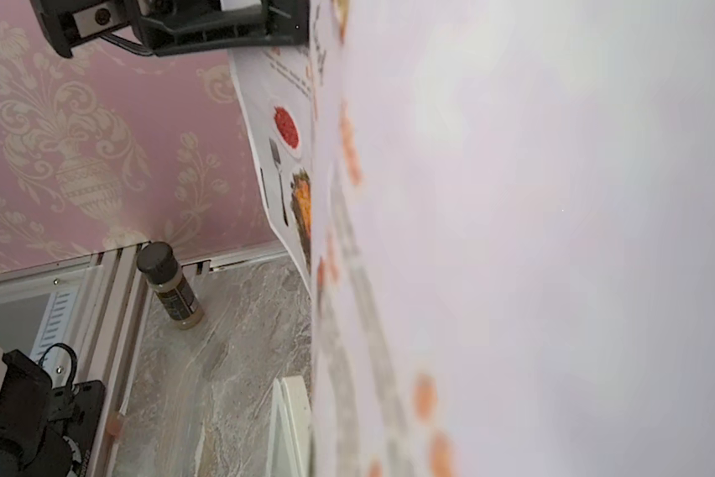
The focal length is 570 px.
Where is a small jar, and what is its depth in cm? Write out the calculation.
Position in the image: (159, 264)
Opposite edges: (146, 243), (189, 327)
Size in pixels = sqrt((189 - 146)^2 + (327 - 243)^2) = 94 px
Real size: about 11.2 cm
Distance from the camera = focal length * real size / size in pixels = 570 * 11.2 / 94 = 67.9 cm
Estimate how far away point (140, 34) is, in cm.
20.6
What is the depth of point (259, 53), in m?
0.19
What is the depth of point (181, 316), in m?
0.67
